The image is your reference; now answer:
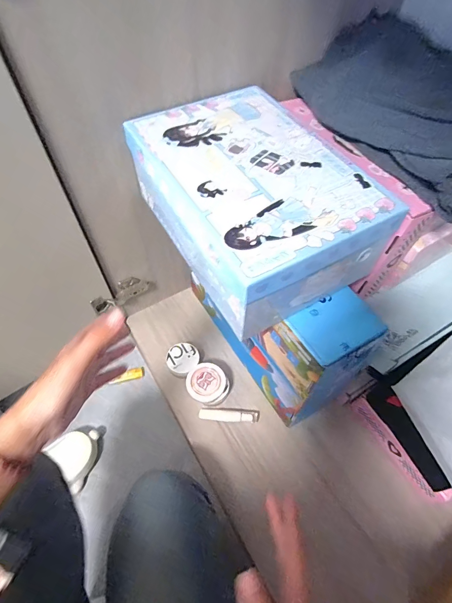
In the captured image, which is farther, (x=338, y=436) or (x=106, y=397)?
(x=106, y=397)

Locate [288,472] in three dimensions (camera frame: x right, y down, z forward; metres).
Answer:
(0.105, 0.285, 0.579)

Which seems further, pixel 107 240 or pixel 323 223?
pixel 107 240

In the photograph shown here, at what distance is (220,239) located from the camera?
33.5 centimetres

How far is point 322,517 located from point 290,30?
71.7 centimetres

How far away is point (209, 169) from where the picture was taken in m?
0.389

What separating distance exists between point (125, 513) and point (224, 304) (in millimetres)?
312

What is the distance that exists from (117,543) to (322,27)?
748mm

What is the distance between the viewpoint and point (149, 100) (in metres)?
0.441

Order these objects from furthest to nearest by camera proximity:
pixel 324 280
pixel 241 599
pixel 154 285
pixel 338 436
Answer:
pixel 154 285 → pixel 338 436 → pixel 324 280 → pixel 241 599

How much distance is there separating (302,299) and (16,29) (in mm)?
390

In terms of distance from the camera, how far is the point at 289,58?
50.0 centimetres

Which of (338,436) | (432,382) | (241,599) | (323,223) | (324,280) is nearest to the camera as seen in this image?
(241,599)

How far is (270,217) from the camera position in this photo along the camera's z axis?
35.0 centimetres

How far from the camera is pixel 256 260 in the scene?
0.320 metres

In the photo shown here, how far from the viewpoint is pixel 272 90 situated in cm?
52.1

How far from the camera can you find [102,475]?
2.259 feet

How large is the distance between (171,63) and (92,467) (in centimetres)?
69.9

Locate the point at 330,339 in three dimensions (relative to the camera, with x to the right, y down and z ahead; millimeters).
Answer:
(124, 45, 410)

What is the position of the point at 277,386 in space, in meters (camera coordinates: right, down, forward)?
(0.083, 0.138, 0.562)

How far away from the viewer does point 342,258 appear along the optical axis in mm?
364

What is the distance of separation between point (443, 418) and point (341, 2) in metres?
0.603

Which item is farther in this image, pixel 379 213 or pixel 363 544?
pixel 363 544
